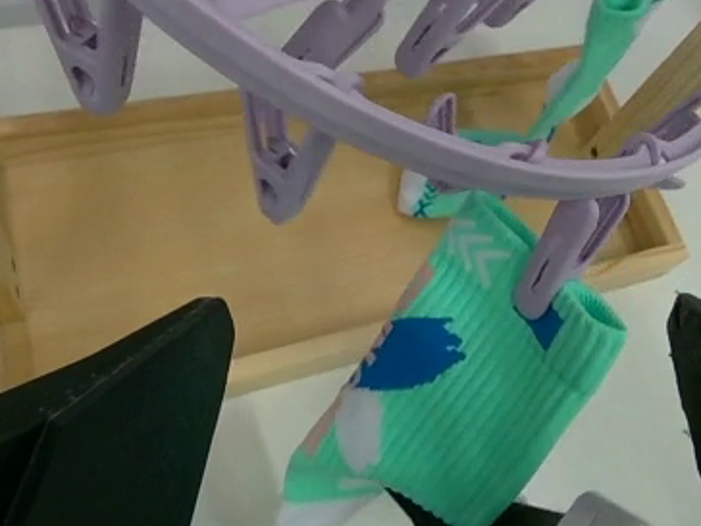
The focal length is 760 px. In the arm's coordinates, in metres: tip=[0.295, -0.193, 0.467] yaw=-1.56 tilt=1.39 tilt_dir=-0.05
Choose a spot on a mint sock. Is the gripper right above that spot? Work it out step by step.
Mint sock: pixel (468, 390)
Where the gripper would land: (295, 499)
Error right in the picture ~ 0.051 m
Error up in the picture ~ 0.028 m
Picture right, in the arm's axes = (cos(yaw), sin(yaw)) = (cos(-1.56), sin(-1.56)) = (0.011, -1.000)
Picture up, in the arm's axes = (-sin(yaw), cos(yaw)) = (1.000, 0.011)
Move = error right * picture right + error up * picture up = 0.051 * (0.011, -1.000) + 0.028 * (1.000, 0.011) = (0.029, -0.051) m
Goal = tip + move = (0.295, -0.193) + (0.029, -0.051) = (0.324, -0.244) m
Length of the move = sqrt(0.029**2 + (-0.051)**2) = 0.059 m
Lined up (within 0.02 m)? 0.059 >= 0.02, so no
